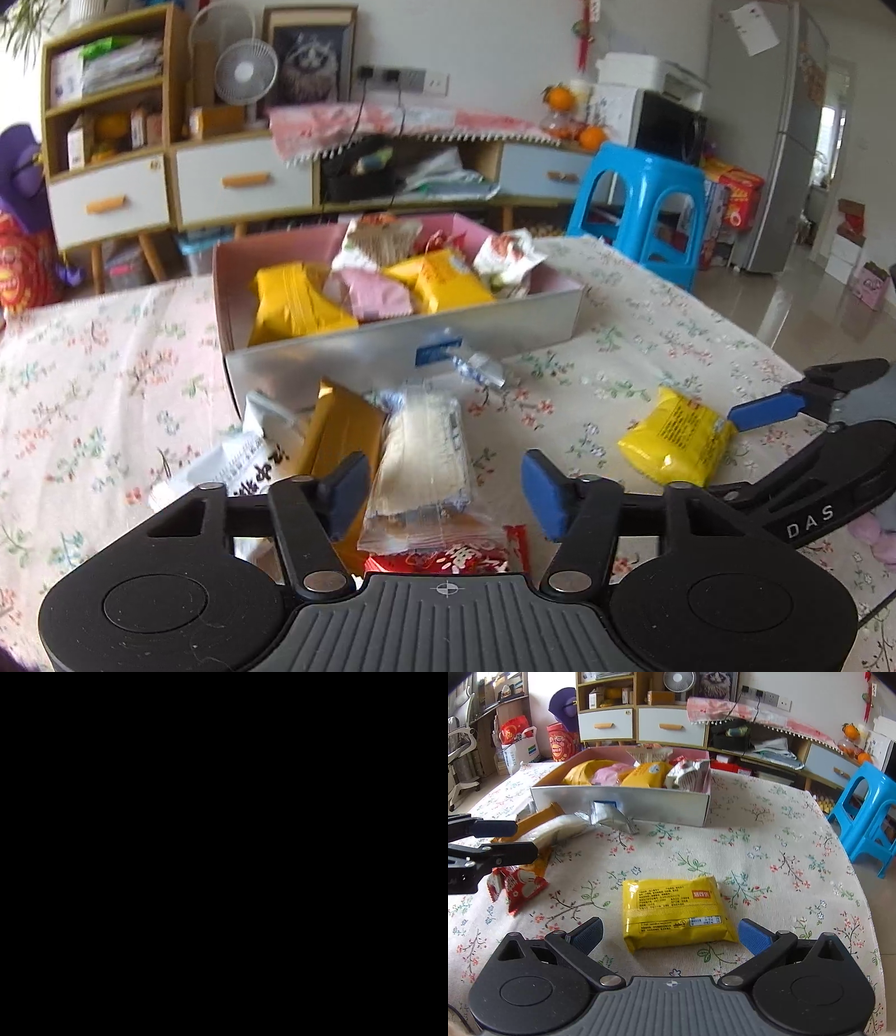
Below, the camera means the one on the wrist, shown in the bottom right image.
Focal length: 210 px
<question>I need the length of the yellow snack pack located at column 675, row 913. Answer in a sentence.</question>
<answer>I'd put the yellow snack pack located at column 675, row 913 at 79 mm.</answer>
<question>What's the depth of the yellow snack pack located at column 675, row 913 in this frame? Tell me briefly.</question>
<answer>Approximately 148 mm.</answer>
